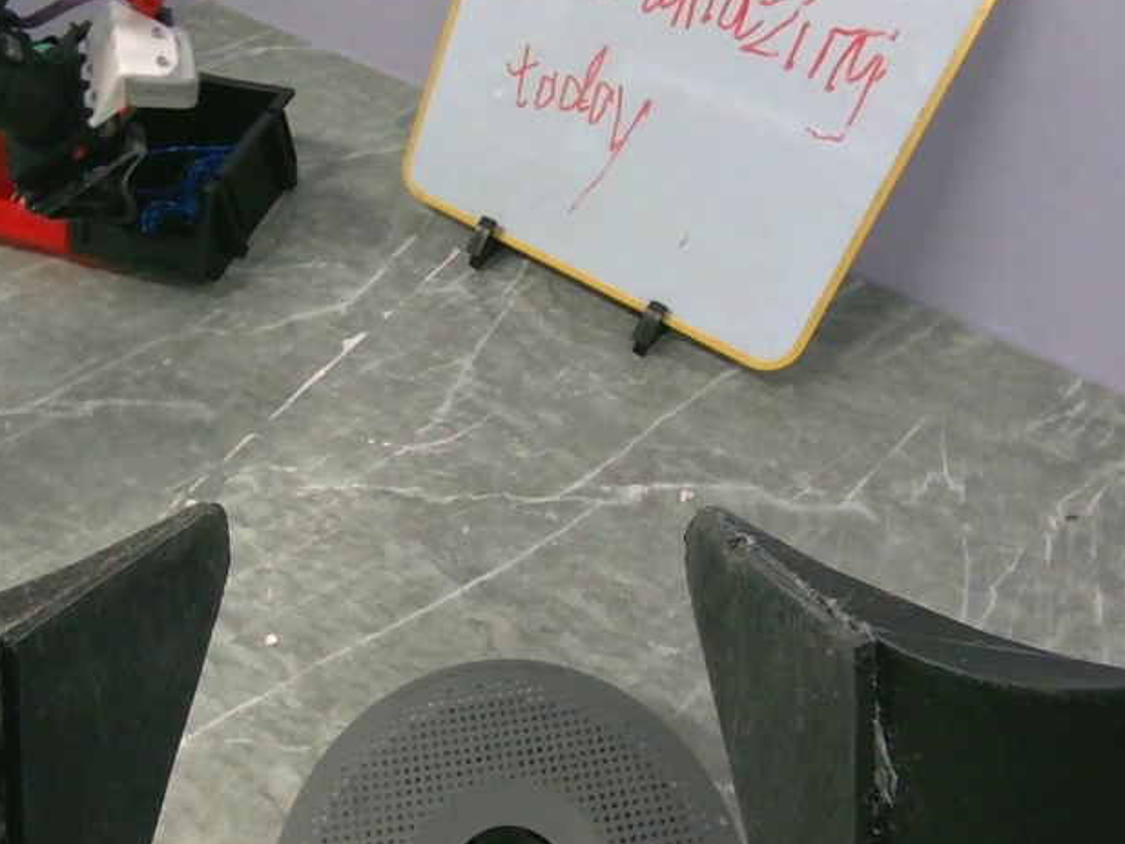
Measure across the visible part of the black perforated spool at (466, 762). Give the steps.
Real size ≈ 16.7 cm
Edge pixels: (319, 762), (697, 762)
Size in the image = 697 - 319 = 378 px
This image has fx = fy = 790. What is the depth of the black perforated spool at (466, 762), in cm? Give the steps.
Distance = focal length · real size / size in the image = 790 · 16.7 / 378 = 34.9 cm
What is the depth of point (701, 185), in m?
0.531
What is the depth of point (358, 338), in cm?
59.0
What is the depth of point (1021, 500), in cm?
49.8
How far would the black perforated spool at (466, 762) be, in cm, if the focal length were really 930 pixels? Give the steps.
Distance = focal length · real size / size in the image = 930 · 16.7 / 378 = 41.1 cm
